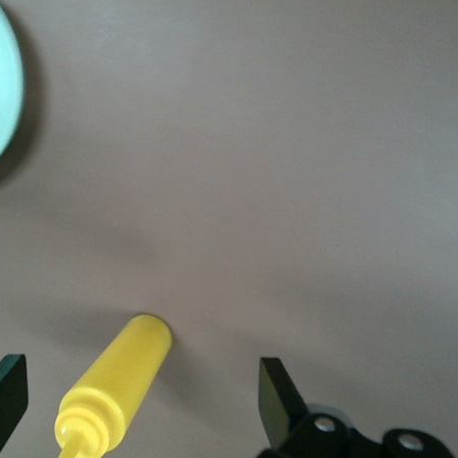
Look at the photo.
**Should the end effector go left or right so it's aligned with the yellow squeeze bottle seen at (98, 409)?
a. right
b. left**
b

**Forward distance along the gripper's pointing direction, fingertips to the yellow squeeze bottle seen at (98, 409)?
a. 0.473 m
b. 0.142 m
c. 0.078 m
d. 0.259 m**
c

